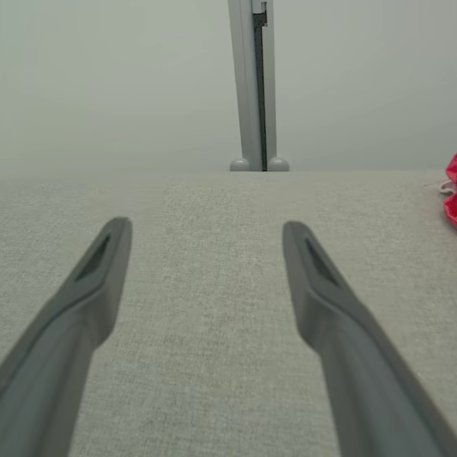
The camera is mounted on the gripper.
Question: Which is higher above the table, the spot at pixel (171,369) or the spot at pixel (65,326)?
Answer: spot at pixel (65,326)

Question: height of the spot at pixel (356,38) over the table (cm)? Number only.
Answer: 7.4

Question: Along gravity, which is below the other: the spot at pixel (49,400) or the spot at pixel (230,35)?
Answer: spot at pixel (230,35)

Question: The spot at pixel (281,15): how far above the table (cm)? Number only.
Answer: 11.6

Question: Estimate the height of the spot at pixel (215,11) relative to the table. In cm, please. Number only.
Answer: 13.1

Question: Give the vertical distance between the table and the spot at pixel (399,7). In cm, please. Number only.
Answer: 11.2

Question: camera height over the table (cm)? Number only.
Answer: 18.8

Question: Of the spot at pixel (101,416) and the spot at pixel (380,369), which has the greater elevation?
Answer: spot at pixel (380,369)

